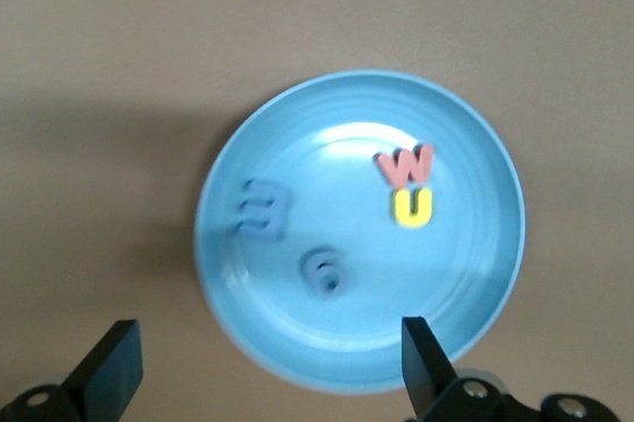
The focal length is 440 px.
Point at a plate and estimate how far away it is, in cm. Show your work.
Pixel: (448, 265)
Endpoints: (209, 304), (509, 157)
Size in pixels = √((509 − 209)² + (304 − 157)²) = 334 px
Actual size ≈ 19.8 cm
Depth = focal length × actual size ÷ size in pixels = 440 × 19.8 ÷ 334 = 26.1 cm
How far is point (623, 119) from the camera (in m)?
0.286
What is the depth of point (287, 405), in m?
0.296
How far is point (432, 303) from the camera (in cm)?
28.6
